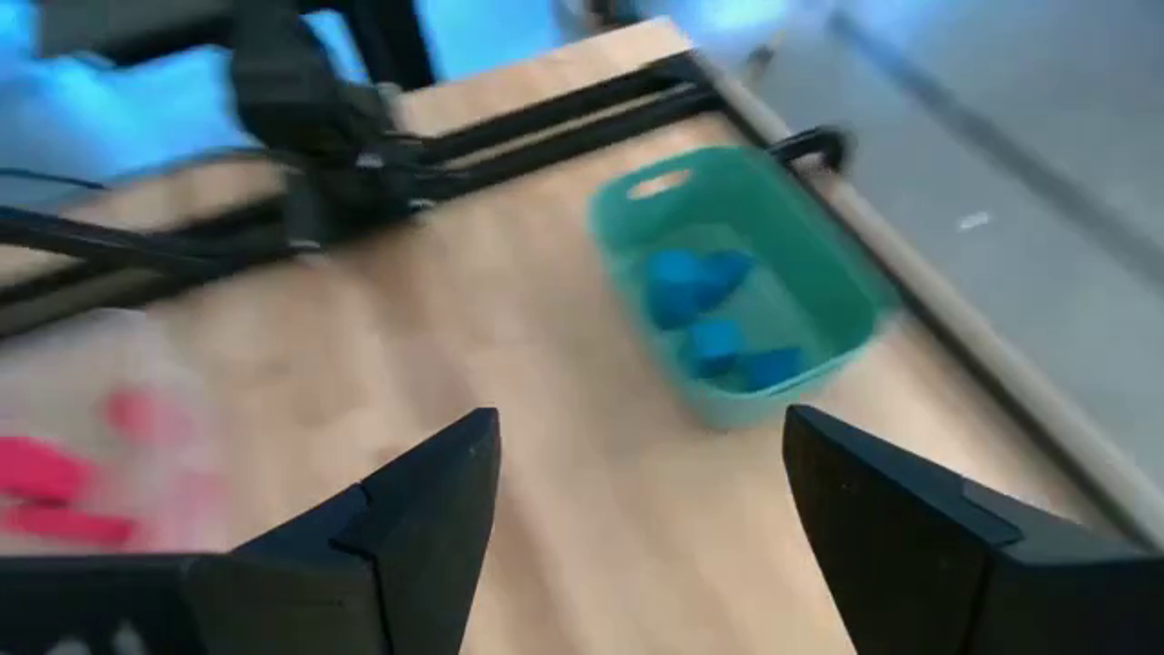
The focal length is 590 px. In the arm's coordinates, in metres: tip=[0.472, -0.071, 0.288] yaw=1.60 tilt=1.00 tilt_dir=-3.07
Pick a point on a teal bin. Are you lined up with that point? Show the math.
Teal bin: pixel (710, 201)
Spot straight below the gripper: below the image
Error right in the image ≈ 0.073 m
Error up in the image ≈ 0.335 m
Image right, in the arm's axes = (cos(yaw), sin(yaw)) = (cos(1.60), sin(1.60)) = (-0.029, 1.000)
Image up, in the arm's axes = (-sin(yaw), cos(yaw)) = (-1.000, -0.029)
Move = error right × image right + error up × image up = 0.073 × (-0.029, 1.000) + 0.335 × (-1.000, -0.029) = (-0.337, 0.063) m
New position = tip + move = (0.472, -0.071) + (-0.337, 0.063) = (0.135, -0.008) m
Length of the move = √((-0.337)² + 0.063²) = 0.343 m
Lined up (within 0.02 m)? 0.343 ≥ 0.02, so no
